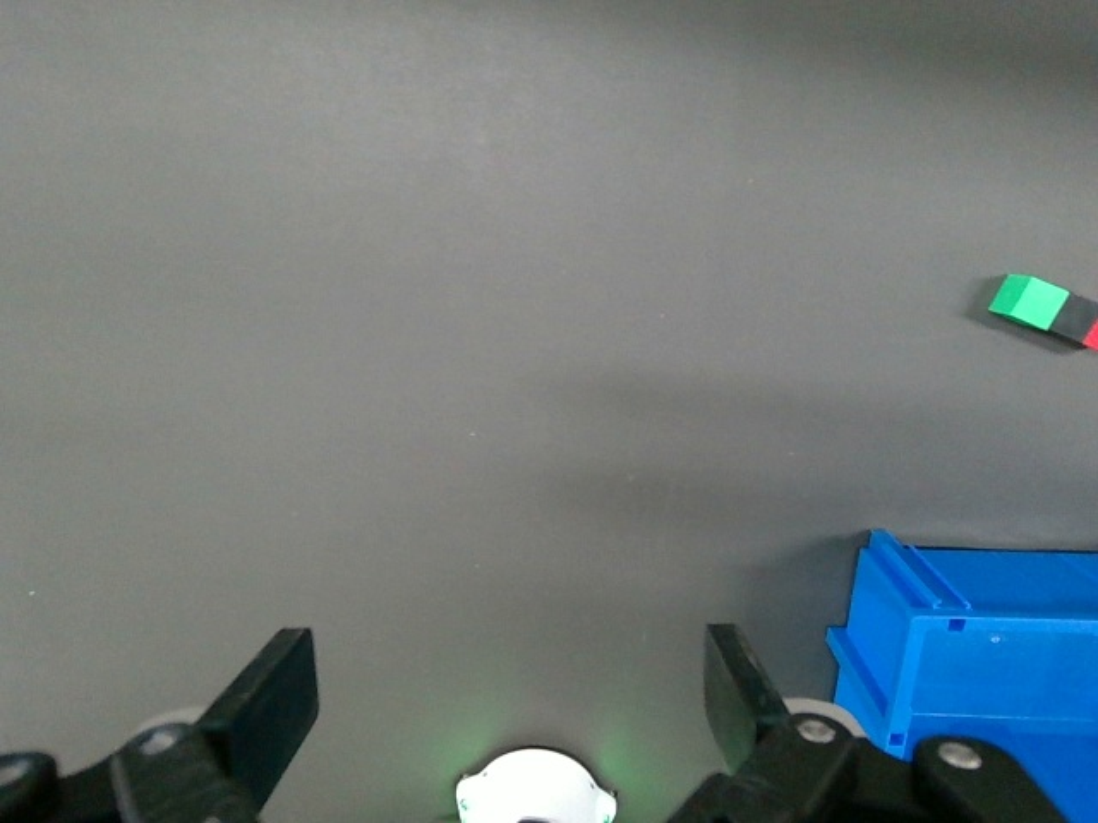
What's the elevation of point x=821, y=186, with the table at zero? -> 0in
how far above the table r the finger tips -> 18in
